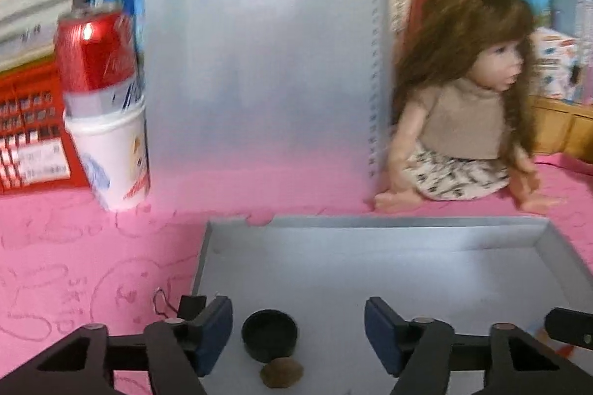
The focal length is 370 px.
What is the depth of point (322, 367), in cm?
20.4
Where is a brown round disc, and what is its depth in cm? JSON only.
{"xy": [282, 373], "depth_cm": 18.7}
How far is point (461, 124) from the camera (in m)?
0.334
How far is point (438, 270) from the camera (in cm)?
26.8
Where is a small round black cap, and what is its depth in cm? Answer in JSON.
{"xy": [269, 338], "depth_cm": 20.7}
